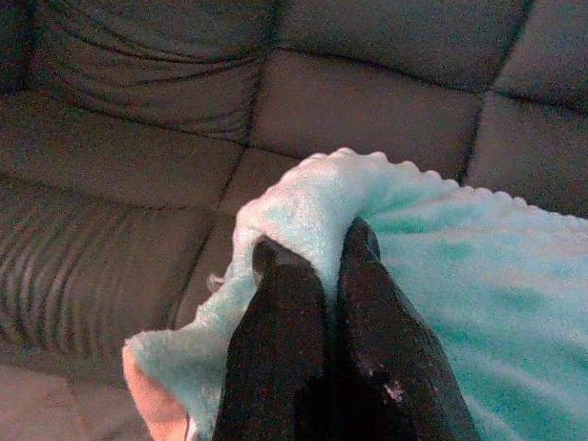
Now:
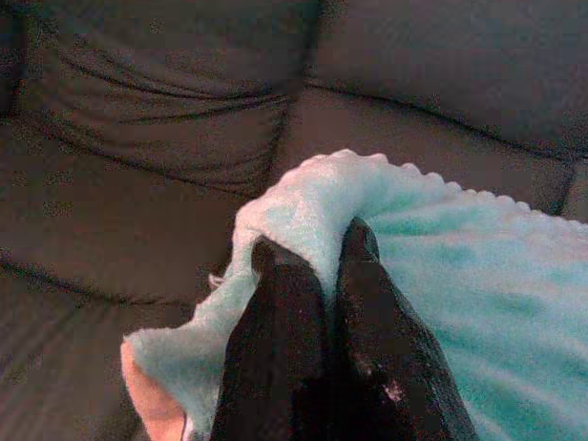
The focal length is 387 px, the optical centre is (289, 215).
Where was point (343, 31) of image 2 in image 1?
[300, 1]
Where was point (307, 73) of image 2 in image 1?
[275, 38]
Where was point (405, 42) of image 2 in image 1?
[349, 8]
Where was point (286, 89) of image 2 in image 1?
[258, 52]
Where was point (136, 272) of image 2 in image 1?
[153, 191]
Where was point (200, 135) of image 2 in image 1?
[190, 92]
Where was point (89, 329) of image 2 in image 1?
[126, 226]
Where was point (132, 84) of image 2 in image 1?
[131, 52]
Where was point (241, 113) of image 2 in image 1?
[223, 73]
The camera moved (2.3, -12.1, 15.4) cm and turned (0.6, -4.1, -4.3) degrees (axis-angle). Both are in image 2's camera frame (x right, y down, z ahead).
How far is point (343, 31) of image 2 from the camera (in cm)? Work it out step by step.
Match in image 1: (300, 1)
Lens distortion: small
Corrected for the turn = (300, 1) rotated by (-0.6, 4.1, 4.3) degrees = (344, 7)
Parallax in y = 7 - 31 = -24 px
Pixels from centre = 7 - 215 = -208 px
Depth = (focal length · move down - pixels from centre · move ahead) / parallax = (387 · (-12.1) - (-208) · 15.4) / (-24) = (-4682.7 - (-3203.2)) / (-24) = -1479.5 / (-24) = 61.6 cm
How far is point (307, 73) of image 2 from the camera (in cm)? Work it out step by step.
Match in image 1: (275, 38)
Lens distortion: small
Corrected for the turn = (275, 38) rotated by (-0.6, 4.1, 4.3) degrees = (316, 43)
Parallax in y = 43 - 73 = -30 px
Pixels from centre = 43 - 215 = -172 px
Depth = (focal length · move down - pixels from centre · move ahead) / parallax = (387 · (-12.1) - (-172) · 15.4) / (-30) = (-4682.7 - (-2648.8)) / (-30) = -2033.9 / (-30) = 67.8 cm
